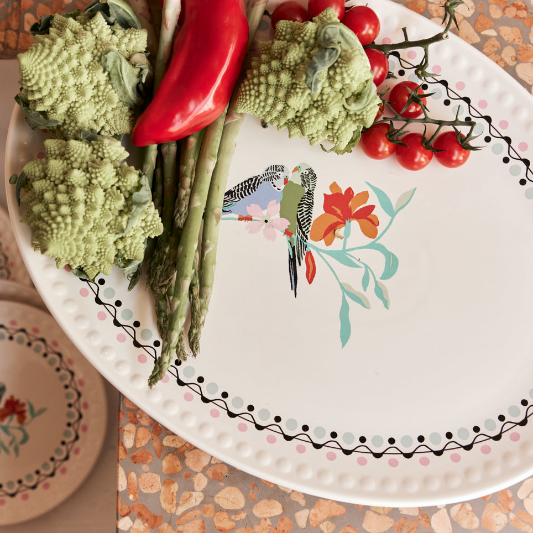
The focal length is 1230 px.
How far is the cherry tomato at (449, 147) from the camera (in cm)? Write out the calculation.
Endpoints: (439, 135), (461, 166)
Actual size: about 3.0 cm
Apparent size = sqrt((461 - 439)^2 + (166 - 135)^2) = 38 px
Distance = focal length * actual size / apparent size = 1230 * 3.0 / 38 = 97.1 cm
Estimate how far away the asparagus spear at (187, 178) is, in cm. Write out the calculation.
Endpoints: (197, 131), (177, 228)
Actual size: about 7.6 cm
Apparent size = sqrt((197 - 177)^2 + (228 - 131)^2) = 99 px
Distance = focal length * actual size / apparent size = 1230 * 7.6 / 99 = 94.4 cm
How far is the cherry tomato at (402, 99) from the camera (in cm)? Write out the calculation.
Endpoints: (386, 100), (425, 100)
Actual size: about 3.0 cm
Apparent size = 425 - 386 = 39 px
Distance = focal length * actual size / apparent size = 1230 * 3.0 / 39 = 94.6 cm
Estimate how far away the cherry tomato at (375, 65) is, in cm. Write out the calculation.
Endpoints: (366, 48), (377, 87)
Actual size: about 3.1 cm
Apparent size = sqrt((377 - 366)^2 + (87 - 48)^2) = 41 px
Distance = focal length * actual size / apparent size = 1230 * 3.1 / 41 = 93.0 cm
